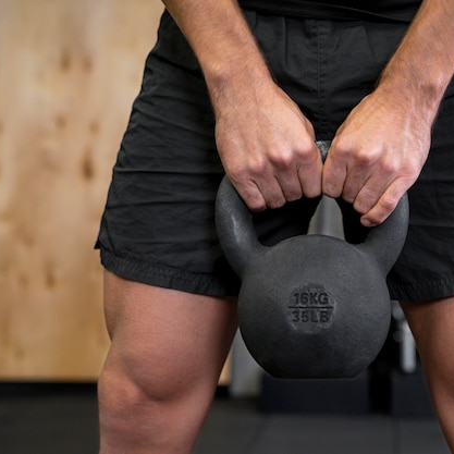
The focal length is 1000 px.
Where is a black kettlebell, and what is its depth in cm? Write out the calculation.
Position in the image: (311, 292)
Opposite edges: (218, 233), (385, 338)
Size in pixels = sqrt((385 - 218)^2 + (338 - 233)^2) = 197 px
Real size ≈ 18.5 cm
Depth = focal length * real size / size in pixels = 1000 * 18.5 / 197 = 93.9 cm
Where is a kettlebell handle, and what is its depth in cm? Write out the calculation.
Position in the image: (250, 245)
Opposite edges: (216, 223), (405, 234)
Size in pixels = sqrt((405 - 216)^2 + (234 - 223)^2) = 189 px
Real size ≈ 18.8 cm
Depth = focal length * real size / size in pixels = 1000 * 18.8 / 189 = 99.5 cm
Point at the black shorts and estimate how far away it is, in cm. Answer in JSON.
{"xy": [326, 84], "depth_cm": 108.4}
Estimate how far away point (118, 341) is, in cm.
106.3
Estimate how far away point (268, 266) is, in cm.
95.1
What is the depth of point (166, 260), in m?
1.063
